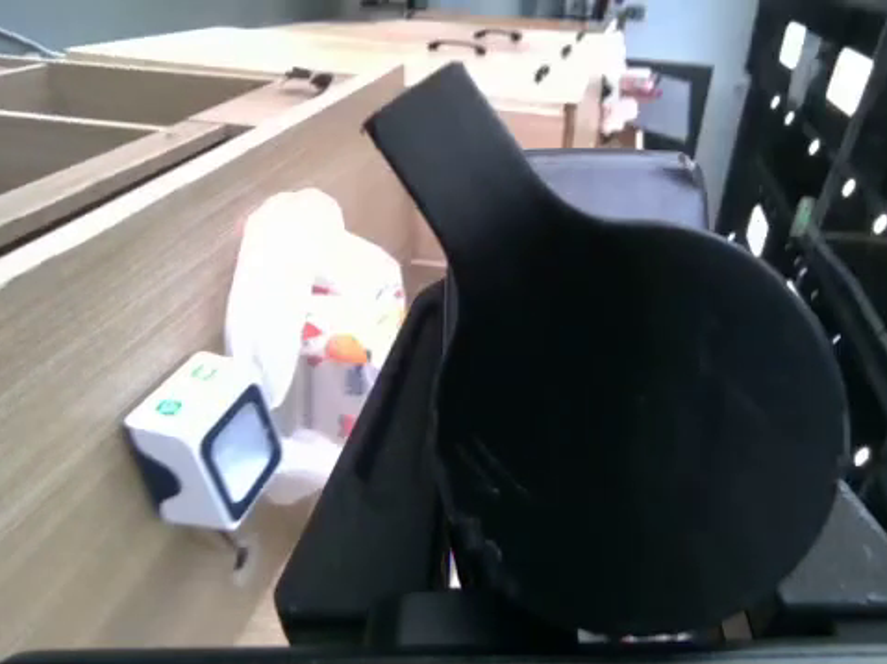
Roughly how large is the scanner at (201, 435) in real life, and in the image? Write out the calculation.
Physical size ≈ 13.3 cm
Opposite edges: (177, 370), (236, 526)
Apparent size = √((236 − 177)² + (526 − 370)²) = 167 px
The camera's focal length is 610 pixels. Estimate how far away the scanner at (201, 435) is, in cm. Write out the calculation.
Depth = focal length × physical size / apparent size = 610 × 13.3 / 167 = 48.6 cm
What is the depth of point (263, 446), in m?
0.518
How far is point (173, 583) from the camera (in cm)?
53.7
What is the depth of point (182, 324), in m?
0.482
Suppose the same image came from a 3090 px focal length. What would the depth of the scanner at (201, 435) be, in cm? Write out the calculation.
Depth = focal length × physical size / apparent size = 3090 × 13.3 / 167 = 246.1 cm
